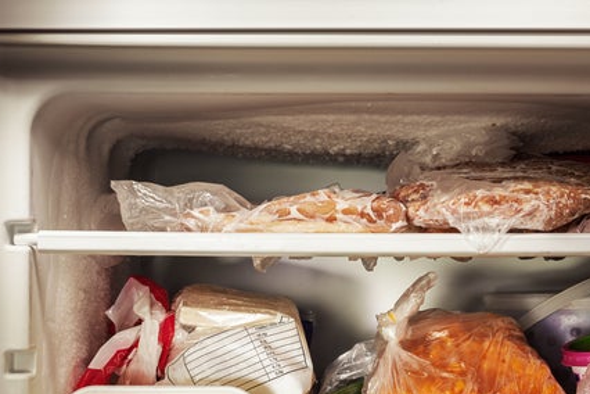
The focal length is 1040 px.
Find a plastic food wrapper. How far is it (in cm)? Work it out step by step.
Location: (255, 217)
Edges: (119, 203), (405, 214)
Apparent size = sqrt((405 - 119)**2 + (214 - 203)**2) = 286 px
Physical size ~ 17.4 cm
Distance = focal length * physical size / apparent size = 1040 * 17.4 / 286 = 63.3 cm
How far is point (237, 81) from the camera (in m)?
0.595
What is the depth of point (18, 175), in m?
0.585
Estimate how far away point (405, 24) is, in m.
0.567
